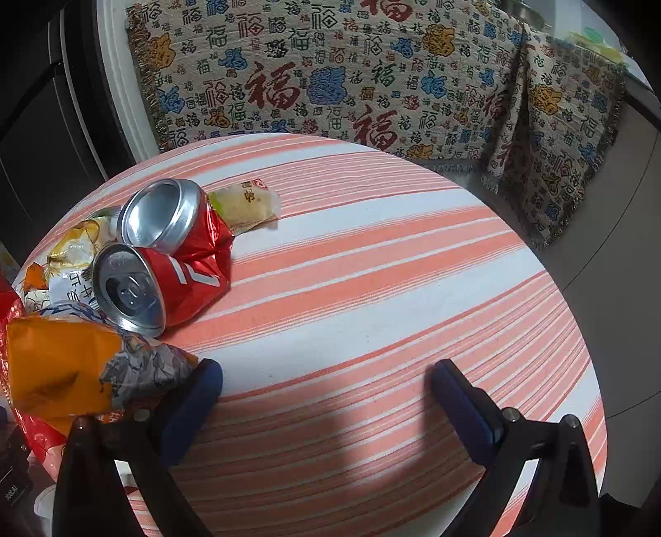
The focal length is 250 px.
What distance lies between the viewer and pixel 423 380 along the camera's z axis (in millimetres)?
110

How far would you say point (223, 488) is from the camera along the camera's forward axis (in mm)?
79

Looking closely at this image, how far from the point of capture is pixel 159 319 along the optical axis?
103 mm

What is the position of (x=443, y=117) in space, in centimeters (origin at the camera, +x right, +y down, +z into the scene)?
(31.1, -44.1, 50.3)

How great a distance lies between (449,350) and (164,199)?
0.17m

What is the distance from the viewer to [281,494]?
8.0 centimetres

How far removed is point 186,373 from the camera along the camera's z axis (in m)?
0.10

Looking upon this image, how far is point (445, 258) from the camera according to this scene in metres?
0.15

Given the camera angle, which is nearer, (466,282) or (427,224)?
(466,282)

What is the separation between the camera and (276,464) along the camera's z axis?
8.8 cm

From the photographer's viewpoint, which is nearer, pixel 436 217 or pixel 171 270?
pixel 171 270

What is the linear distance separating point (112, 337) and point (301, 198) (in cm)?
15.8

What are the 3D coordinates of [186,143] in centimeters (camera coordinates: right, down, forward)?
(-33.4, -34.2, 47.4)

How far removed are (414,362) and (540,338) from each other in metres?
0.10

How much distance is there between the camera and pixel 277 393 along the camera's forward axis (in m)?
0.11

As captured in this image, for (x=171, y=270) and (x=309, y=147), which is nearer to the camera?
(x=171, y=270)

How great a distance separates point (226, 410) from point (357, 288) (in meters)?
0.09

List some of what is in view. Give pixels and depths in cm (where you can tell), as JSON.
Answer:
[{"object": "crumpled orange bag", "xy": [74, 368]}, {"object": "small yellow packet", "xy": [244, 203], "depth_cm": 14.9}, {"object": "patterned blanket", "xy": [331, 83], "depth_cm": 42.2}]
